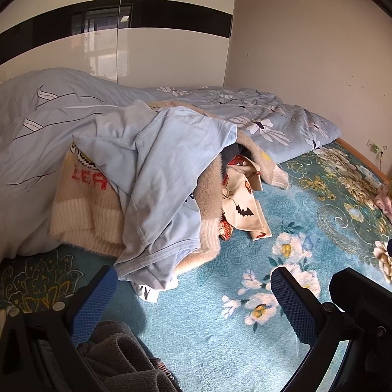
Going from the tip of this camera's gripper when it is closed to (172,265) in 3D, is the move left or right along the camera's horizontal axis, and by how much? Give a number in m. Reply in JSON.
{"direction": "left", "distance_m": 0.028}

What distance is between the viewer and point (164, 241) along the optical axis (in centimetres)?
23.2

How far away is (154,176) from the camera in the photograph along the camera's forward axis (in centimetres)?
24.2

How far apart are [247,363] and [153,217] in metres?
0.244

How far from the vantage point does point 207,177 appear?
280mm

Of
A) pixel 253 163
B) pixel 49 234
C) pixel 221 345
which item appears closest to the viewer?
pixel 221 345

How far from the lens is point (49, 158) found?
1.169 ft

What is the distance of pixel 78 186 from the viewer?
251 millimetres

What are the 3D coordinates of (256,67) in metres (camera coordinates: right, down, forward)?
(0.922, -1.997, 2.252)

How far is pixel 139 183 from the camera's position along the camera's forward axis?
240 mm

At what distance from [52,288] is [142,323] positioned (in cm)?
16.8

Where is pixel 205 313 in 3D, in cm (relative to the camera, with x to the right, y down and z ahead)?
(1.3, 16.6, 22.4)

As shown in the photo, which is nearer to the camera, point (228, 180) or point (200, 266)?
point (200, 266)

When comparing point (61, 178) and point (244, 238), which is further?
point (244, 238)

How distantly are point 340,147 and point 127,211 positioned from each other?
1.168 m

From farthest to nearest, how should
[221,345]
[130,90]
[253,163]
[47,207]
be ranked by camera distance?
[130,90] → [253,163] → [47,207] → [221,345]

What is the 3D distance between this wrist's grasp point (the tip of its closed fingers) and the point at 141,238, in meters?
0.124

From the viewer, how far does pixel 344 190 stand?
494mm

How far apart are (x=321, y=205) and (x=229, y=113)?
50.4 centimetres

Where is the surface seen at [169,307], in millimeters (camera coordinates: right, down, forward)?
(-37, 156, 226)

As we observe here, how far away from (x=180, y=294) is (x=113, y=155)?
21.9 cm

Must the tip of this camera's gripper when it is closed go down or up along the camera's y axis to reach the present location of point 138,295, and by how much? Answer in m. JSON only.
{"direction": "down", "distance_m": 0.095}

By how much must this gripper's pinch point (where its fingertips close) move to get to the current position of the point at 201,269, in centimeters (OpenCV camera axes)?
(1.1, 6.9, 15.1)

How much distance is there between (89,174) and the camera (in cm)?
24.1

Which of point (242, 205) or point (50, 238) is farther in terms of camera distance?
point (242, 205)

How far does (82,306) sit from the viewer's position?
6.0cm

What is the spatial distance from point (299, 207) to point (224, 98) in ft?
2.710
